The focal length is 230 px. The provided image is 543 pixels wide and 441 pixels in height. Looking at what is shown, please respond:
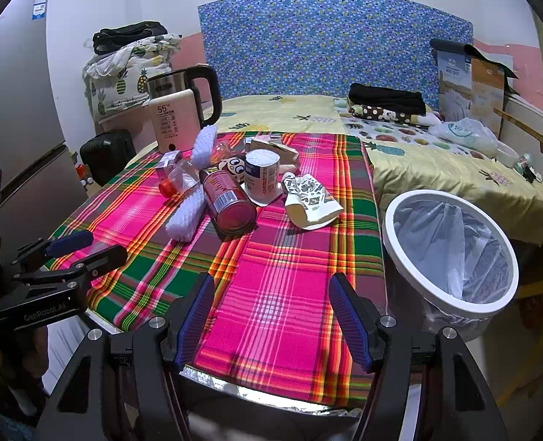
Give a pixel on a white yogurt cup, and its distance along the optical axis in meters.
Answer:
(261, 177), 0.302 meters

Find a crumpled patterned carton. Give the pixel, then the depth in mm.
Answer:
[311,201], 299 mm

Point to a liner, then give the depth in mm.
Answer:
[450,249], 325 mm

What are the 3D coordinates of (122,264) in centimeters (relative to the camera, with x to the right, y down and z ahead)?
(-12.2, 3.6, 15.5)

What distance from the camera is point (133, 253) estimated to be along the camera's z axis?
0.263 m

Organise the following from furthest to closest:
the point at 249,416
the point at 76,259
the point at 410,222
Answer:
1. the point at 410,222
2. the point at 76,259
3. the point at 249,416

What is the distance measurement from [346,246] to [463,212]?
0.849ft

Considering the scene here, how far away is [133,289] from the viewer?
0.216 meters

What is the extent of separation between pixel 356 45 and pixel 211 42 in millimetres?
974

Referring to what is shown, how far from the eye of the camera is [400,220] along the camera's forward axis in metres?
0.319

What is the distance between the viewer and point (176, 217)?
26.9 centimetres

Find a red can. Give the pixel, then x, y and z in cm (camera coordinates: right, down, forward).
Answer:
[229,201], at (-4.8, -2.1, 25.2)

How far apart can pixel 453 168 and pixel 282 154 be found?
24.38 inches

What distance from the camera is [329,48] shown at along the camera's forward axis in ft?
3.563

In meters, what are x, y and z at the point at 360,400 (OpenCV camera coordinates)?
(0.069, 0.136, 0.122)

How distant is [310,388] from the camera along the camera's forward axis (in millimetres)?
136

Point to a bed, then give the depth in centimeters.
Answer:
[439,161], 60.0 centimeters

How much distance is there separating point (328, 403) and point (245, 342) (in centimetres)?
8.8

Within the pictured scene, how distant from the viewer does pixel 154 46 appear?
0.793m

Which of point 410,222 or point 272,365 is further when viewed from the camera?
point 410,222

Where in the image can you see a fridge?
(14, 124)

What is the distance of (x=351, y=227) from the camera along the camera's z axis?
0.277 meters

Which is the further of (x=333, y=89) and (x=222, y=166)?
(x=333, y=89)
